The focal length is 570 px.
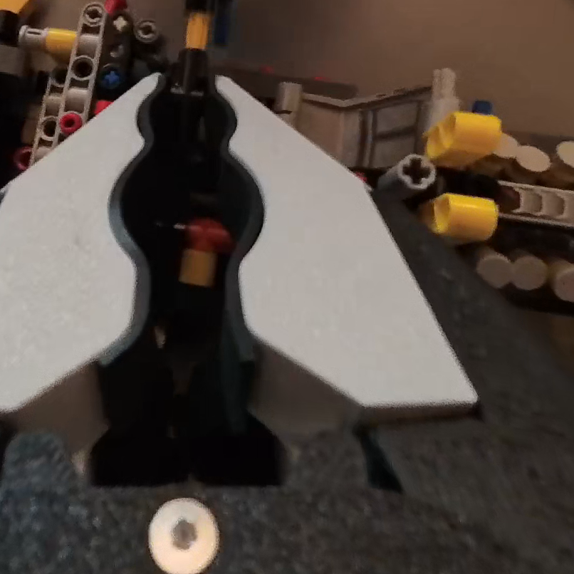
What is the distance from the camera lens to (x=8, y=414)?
0.065m

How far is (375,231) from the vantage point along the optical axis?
0.300 ft

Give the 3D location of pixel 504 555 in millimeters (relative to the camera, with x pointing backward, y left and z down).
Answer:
(-59, -17, 21)

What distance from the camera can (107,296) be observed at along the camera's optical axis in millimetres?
77

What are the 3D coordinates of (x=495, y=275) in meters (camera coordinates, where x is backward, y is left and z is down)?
(-0.135, -0.043, -0.005)

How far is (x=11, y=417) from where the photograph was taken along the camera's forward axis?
6.4cm

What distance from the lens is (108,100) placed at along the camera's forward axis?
0.142m

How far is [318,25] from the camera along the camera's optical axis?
0.173m

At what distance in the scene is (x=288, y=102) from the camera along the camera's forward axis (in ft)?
0.480

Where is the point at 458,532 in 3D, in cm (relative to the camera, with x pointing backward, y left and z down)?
(-6.0, -1.4, 2.0)

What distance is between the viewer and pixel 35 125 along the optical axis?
0.152 metres

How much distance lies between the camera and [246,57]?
0.559ft
